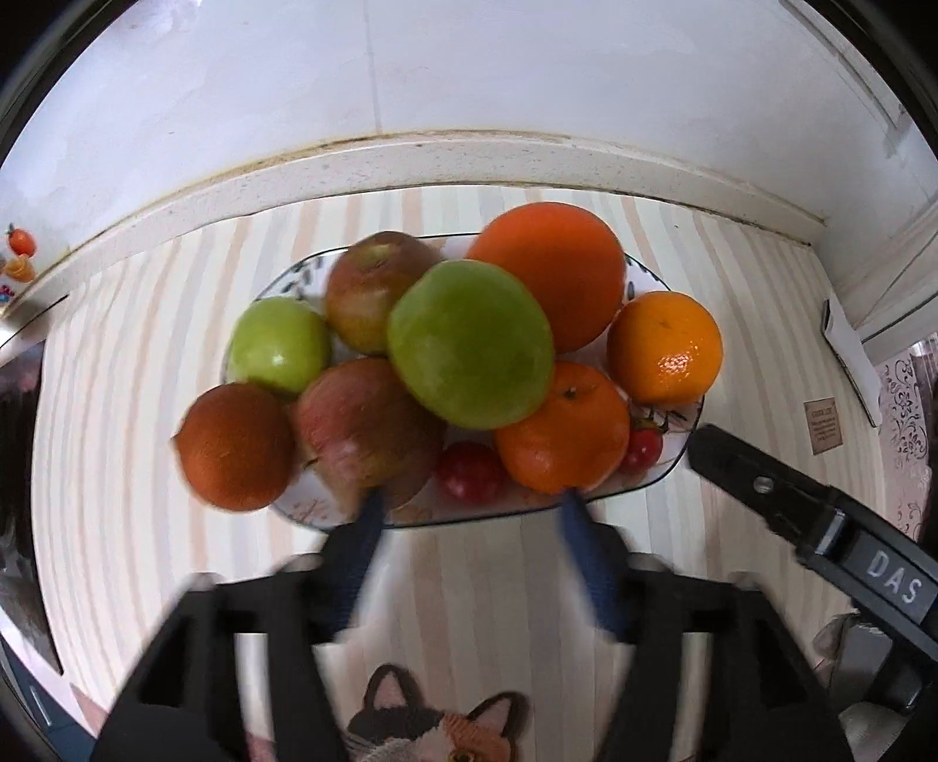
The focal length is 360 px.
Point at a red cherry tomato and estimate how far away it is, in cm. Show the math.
Pixel: (469, 472)
Edge pixels: (465, 503), (482, 443)
Span in the image = √((482 − 465)² + (503 − 443)²) = 62 px
Physical span ≈ 2.7 cm
Distance = focal length × physical span / span in the image = 360 × 2.7 / 62 = 15.7 cm
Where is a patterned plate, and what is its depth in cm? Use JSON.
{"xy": [669, 460], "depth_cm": 16.8}
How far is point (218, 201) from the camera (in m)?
0.209
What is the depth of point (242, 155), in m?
0.187
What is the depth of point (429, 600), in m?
0.166
